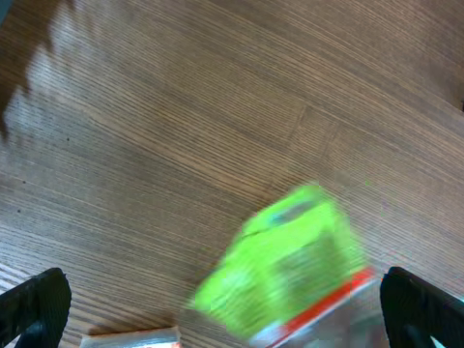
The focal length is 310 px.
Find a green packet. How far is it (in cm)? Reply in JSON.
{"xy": [294, 269], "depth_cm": 28.3}
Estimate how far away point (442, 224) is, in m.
0.317
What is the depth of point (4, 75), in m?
0.231
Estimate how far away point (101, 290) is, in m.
0.248
